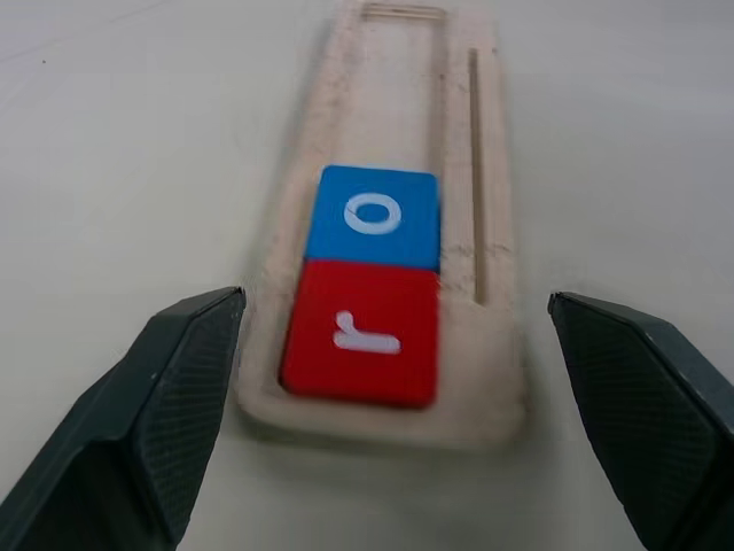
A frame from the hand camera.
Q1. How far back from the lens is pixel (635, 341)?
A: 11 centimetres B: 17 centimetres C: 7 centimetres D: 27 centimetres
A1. C

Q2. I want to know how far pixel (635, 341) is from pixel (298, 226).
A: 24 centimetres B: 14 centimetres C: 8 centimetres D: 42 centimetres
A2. C

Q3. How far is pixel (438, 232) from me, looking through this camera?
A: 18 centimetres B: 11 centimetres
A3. B

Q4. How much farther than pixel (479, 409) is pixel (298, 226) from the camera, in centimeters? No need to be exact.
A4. 3 centimetres.

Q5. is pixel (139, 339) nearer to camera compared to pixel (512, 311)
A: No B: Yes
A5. B

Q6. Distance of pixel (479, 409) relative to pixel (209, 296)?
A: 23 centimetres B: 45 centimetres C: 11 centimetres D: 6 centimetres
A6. D

